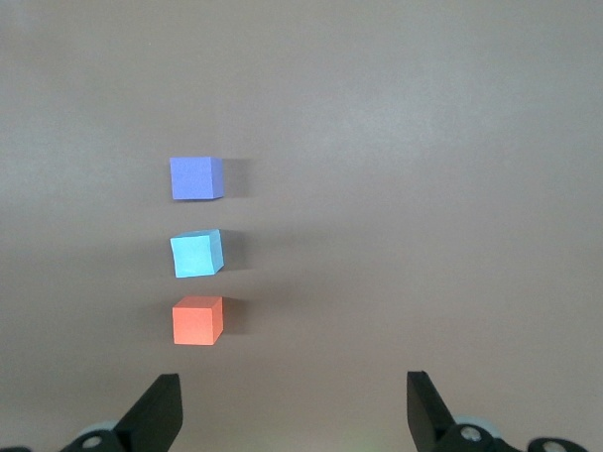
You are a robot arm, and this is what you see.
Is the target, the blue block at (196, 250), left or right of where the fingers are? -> left
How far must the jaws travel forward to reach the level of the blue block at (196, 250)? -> about 0.397 m
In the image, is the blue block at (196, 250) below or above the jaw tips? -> above
